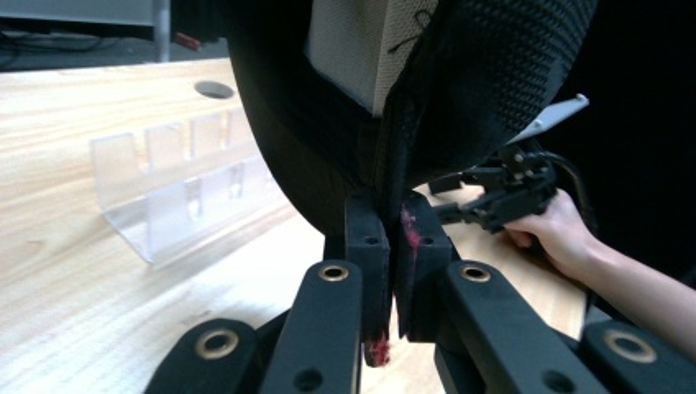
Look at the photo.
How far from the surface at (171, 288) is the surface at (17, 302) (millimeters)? Straight line: 82 millimeters.
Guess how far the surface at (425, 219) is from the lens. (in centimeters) Maybe 9.0 centimeters.
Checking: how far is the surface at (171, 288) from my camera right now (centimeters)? Roughly 24.9 centimeters.
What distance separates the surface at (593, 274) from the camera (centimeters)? It's roughly 37.6 centimeters from the lens.
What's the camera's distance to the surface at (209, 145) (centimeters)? The camera is 33.6 centimeters from the surface at (209, 145).
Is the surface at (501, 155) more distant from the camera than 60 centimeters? no
